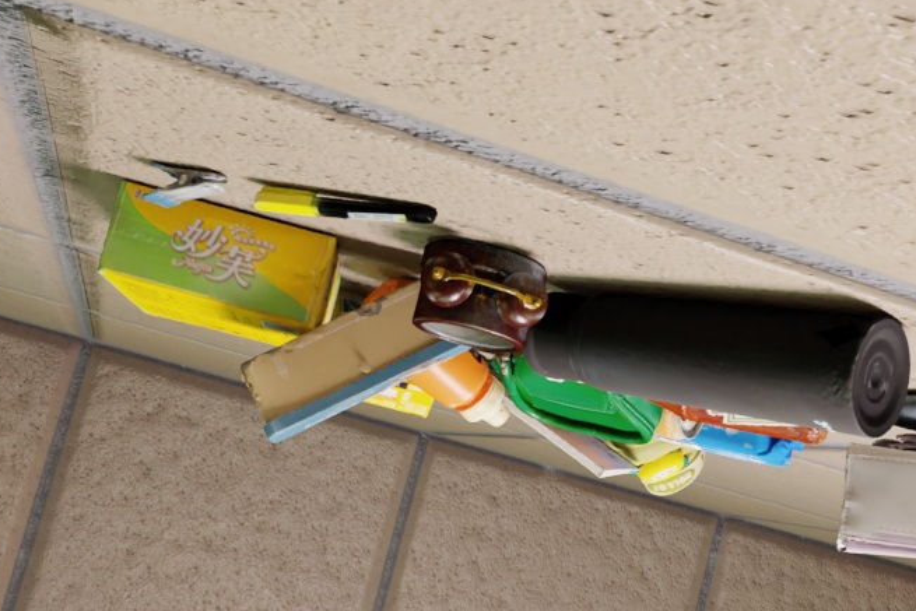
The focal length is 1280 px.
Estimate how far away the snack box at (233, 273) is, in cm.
98.1
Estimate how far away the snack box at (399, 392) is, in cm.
109.0
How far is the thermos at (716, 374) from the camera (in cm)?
79.5
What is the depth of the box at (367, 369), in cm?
90.5
